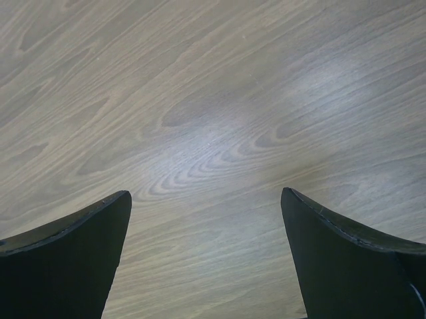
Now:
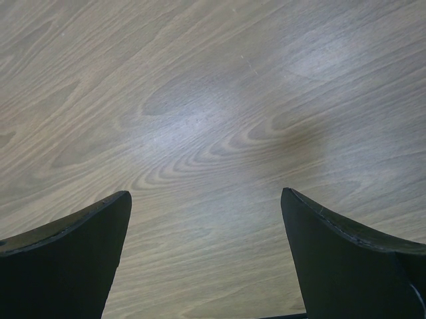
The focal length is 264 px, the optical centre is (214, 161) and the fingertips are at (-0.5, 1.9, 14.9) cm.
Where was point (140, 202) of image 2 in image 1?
[155, 206]
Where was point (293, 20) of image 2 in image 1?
[294, 44]
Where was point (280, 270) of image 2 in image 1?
[286, 272]
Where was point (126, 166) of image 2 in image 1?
[144, 172]
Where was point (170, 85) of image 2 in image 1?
[187, 100]
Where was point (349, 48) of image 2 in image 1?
[342, 66]
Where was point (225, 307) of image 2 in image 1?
[232, 311]
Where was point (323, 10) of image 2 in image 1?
[319, 36]
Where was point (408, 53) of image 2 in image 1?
[393, 70]
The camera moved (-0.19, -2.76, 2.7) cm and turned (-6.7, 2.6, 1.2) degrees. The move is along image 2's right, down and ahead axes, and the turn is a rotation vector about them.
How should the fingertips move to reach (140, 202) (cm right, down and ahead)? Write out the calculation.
Same point in image 1: (155, 206)
Lens distortion: small
Corrected for the turn = (155, 206) rotated by (6.7, -2.6, -1.2) degrees = (144, 176)
Parallax in y = 176 − 202 = -26 px
Pixels from centre = 176 − 161 = 15 px
Depth = (focal length × move down − pixels from centre × move ahead) / parallax = (264 × (-2.76) − 15 × 2.7) / (-26) = (-728.64 − 40.5) / (-26) = -769.14 / (-26) = 29.6 cm
Right of the camera = (x − centre x) × depth / focal length = (140 − 214) × 29.6 / 264 = -8.3 cm
Down from the camera = (y − centre y) × depth / focal length = (202 − 161) × 29.6 / 264 = 4.6 cm
Offset = (right, down, depth) − fingertips = (-8.3, 4.6, 29.6) − (-0.5, 1.9, 14.9) = (-7.8, 2.7, 14.7) cm
Between the fingers? no
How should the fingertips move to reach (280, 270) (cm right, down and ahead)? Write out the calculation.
Same point in image 1: (286, 272)
Lens distortion: small
Corrected for the turn = (286, 272) rotated by (6.7, -2.6, -1.2) degrees = (273, 235)
Parallax in y = 235 − 270 = -35 px
Pixels from centre = 235 − 161 = 74 px
Depth = (focal length × move down − pixels from centre × move ahead) / parallax = (264 × (-2.76) − 74 × 2.7) / (-35) = (-728.64 − 199.8) / (-35) = -928.44 / (-35) = 26.5 cm
Right of the camera ≈ 6.7 cm
Down from the camera ≈ 11.1 cm
Offset = (right, down, depth) − fingertips = (6.7, 11.1, 26.5) − (-0.5, 1.9, 14.9) = (7.2, 9.2, 11.6) cm
Between the fingers? no
